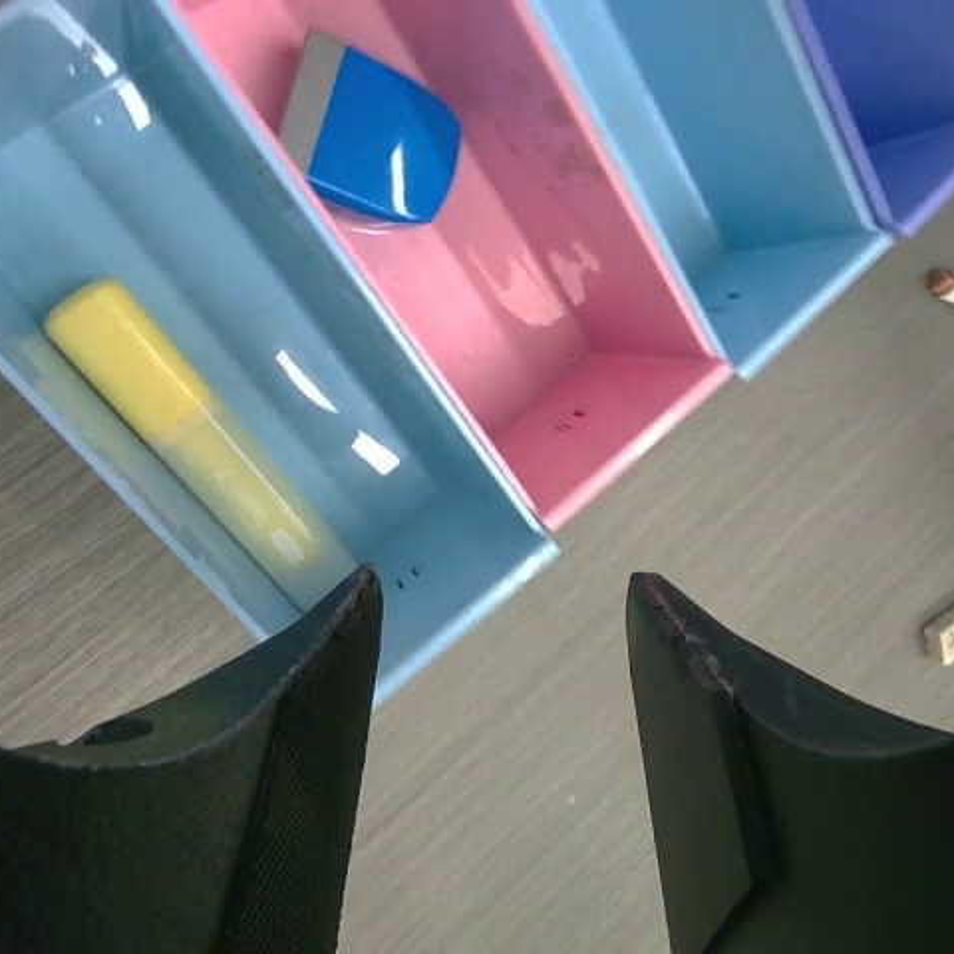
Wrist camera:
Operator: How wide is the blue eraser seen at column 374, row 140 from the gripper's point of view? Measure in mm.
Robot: 50 mm.
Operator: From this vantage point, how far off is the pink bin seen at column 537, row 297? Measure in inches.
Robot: 10.9 in.
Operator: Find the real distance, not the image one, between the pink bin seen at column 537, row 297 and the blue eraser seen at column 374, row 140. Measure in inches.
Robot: 3.1 in.
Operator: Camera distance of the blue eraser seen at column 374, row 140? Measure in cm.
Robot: 22.7 cm.
